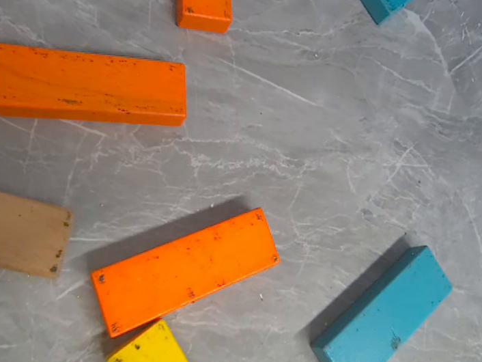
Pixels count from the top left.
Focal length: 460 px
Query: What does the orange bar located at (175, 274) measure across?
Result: 3 centimeters
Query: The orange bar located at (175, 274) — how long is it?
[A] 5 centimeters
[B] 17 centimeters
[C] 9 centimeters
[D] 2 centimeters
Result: [C]
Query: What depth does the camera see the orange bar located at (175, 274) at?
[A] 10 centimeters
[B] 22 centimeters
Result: [B]
